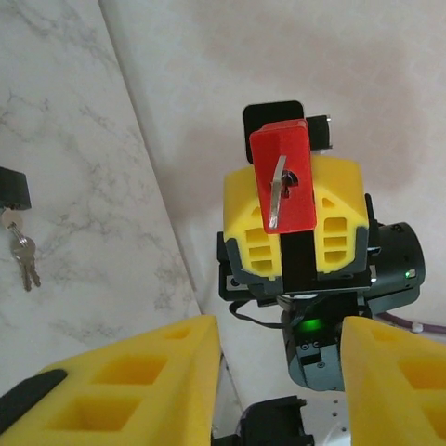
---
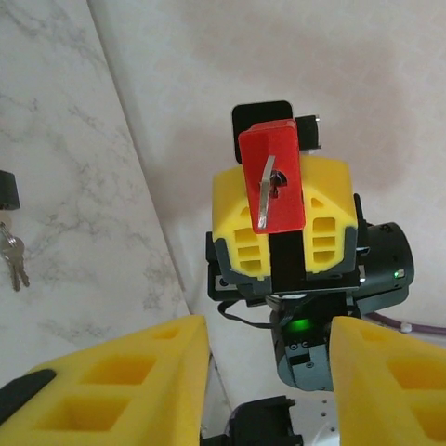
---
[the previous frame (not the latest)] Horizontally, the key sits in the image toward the left.
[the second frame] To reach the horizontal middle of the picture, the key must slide right.
